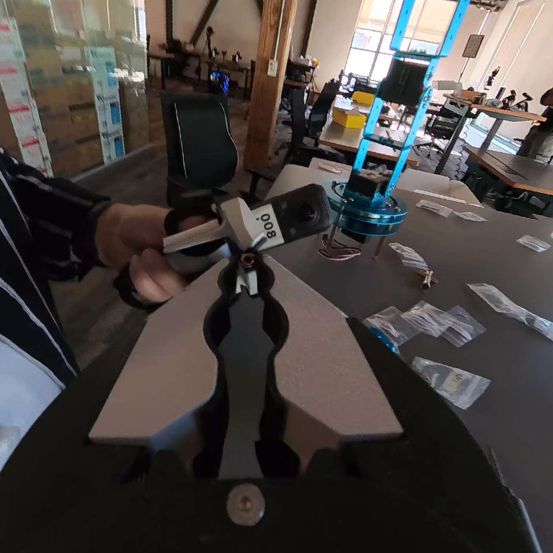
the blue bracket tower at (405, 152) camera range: 15.7 in
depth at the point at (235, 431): 8.6 in
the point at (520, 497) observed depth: 8.9 in
